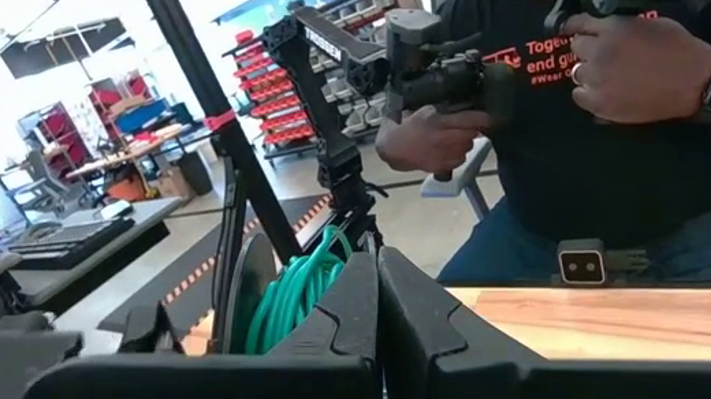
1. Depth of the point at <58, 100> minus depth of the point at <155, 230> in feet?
11.7 feet
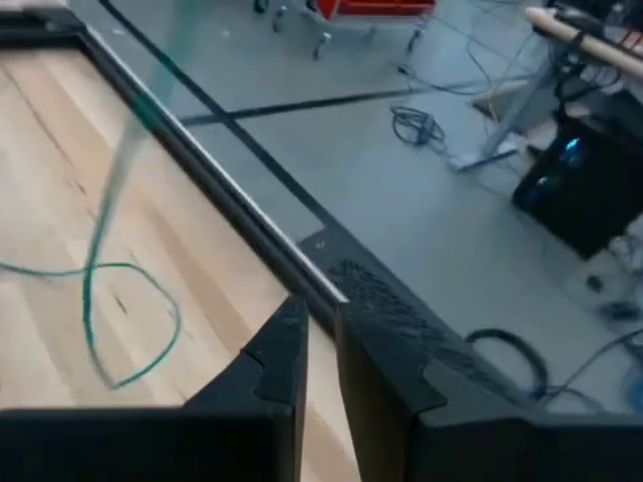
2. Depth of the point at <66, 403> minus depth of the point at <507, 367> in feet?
-4.0 feet
